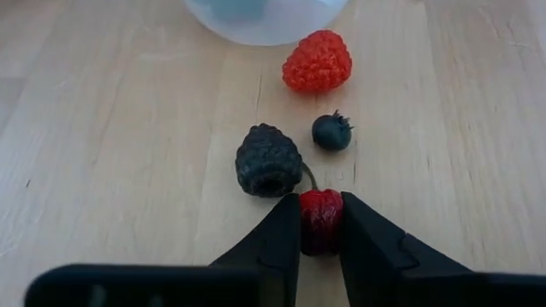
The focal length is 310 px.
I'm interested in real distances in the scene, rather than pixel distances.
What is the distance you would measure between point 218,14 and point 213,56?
22mm

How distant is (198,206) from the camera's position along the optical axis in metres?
0.115

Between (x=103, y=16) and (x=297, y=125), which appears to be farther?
(x=103, y=16)

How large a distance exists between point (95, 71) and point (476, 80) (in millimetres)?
171

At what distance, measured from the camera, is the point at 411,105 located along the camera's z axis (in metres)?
0.125

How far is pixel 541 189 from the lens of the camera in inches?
4.24

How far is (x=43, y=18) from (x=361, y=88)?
0.163 m

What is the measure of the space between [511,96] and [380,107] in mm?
55

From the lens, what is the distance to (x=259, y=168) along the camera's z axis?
0.102 meters

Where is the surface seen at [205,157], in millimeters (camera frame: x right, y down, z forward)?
(-27, 2, 122)

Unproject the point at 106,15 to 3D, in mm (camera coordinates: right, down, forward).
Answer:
(-84, -70, 157)

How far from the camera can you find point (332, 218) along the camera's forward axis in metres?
0.092

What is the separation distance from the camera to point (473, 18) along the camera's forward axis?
0.140 metres

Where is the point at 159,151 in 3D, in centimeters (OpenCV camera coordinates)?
(-4.6, -0.1, 12.5)

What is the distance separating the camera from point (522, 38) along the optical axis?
0.439ft

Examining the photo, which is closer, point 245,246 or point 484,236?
point 245,246

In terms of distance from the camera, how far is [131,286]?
0.117ft

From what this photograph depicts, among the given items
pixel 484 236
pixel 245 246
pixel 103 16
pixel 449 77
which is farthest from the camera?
pixel 103 16

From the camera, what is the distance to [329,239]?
0.304 ft

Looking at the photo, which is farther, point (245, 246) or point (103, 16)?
point (103, 16)

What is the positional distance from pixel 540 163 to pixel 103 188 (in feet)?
0.554

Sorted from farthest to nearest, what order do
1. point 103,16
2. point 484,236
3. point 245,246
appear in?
point 103,16
point 484,236
point 245,246

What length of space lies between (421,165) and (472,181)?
19 mm
